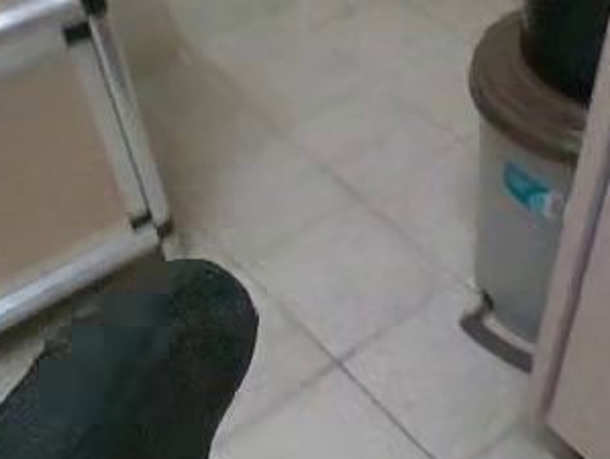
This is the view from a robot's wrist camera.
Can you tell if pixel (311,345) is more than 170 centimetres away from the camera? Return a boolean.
False
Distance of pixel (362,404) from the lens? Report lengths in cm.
92.8
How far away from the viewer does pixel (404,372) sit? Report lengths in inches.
37.4
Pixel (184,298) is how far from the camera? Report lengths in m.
0.089
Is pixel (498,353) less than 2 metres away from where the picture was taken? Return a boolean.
True
